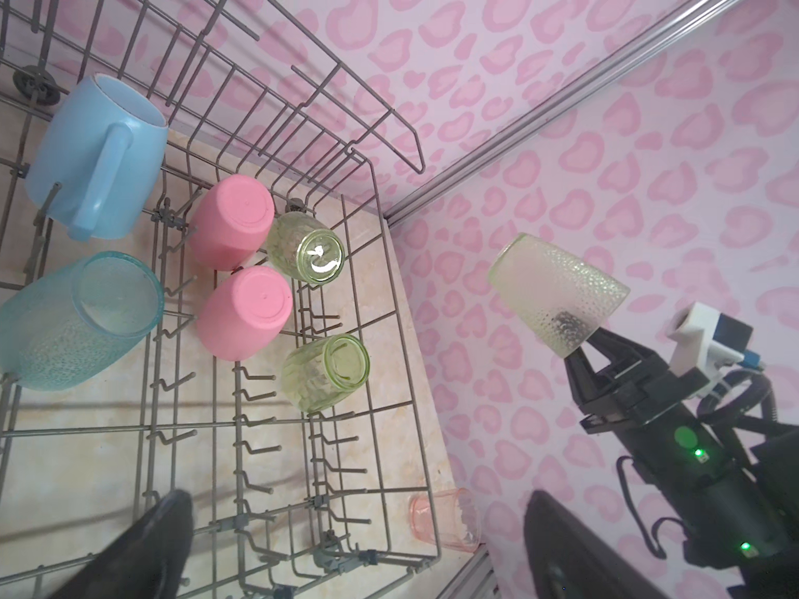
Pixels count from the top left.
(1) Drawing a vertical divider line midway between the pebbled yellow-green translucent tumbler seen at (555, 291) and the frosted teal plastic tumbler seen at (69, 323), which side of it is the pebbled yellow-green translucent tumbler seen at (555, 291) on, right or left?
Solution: right
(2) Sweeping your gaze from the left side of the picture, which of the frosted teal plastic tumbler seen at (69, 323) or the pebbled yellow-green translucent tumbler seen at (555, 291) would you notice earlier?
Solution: the frosted teal plastic tumbler
